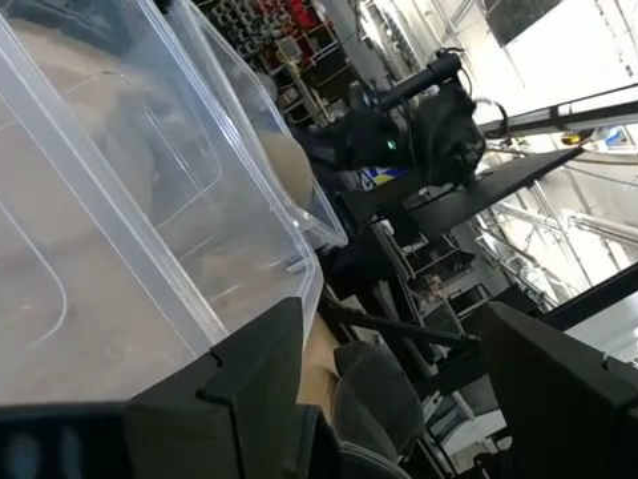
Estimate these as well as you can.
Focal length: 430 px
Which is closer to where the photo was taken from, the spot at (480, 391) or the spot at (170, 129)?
The spot at (170, 129).
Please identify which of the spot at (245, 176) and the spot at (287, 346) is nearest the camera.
The spot at (287, 346).
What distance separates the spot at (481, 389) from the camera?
Roughly 285.8cm.
